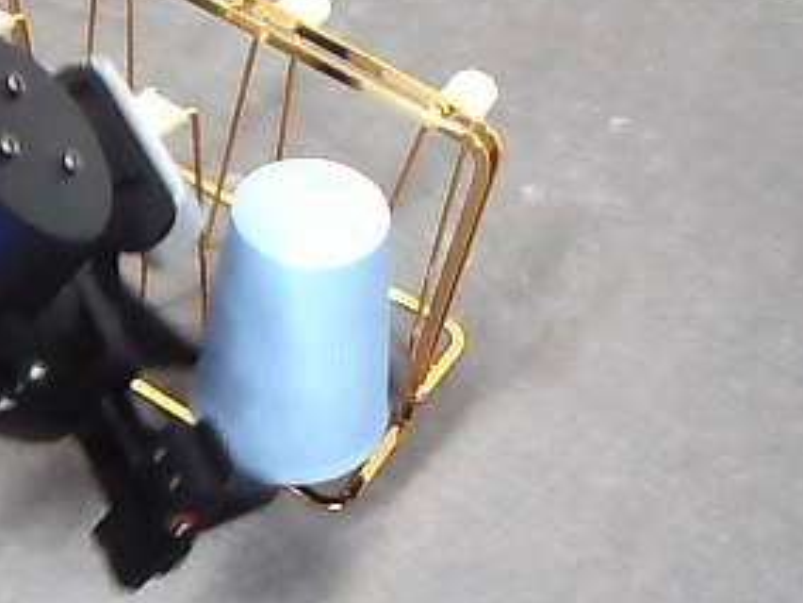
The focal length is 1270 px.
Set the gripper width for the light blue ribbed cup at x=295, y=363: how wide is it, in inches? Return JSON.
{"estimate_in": 2.6}
